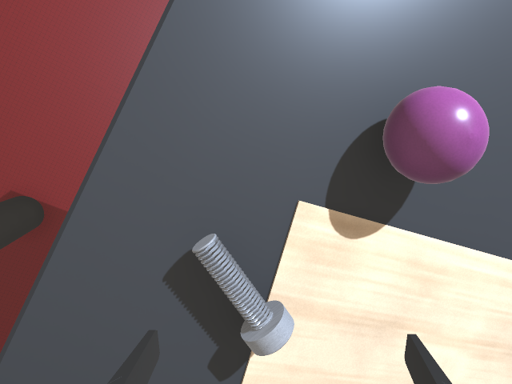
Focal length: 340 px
Question: What translation, sideways and vertical only, points the jaws at the ball at pixel 436,134 (inches)? Answer in JSON. Use signs: + is right and up.
Answer: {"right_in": 2.3, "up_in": 2.4}

Question: Would the ball at pixel 436,134 remain out ahead of the end effector after it moves 2.2in forward? Answer in JSON.
Answer: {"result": false}

Question: Is 2in more than the distance from the fingertips to the bolt at pixel 247,300? Answer in JSON.
Answer: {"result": true}

Question: Point 227,122: left or right of the hand? Answer in JSON.
Answer: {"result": "left"}

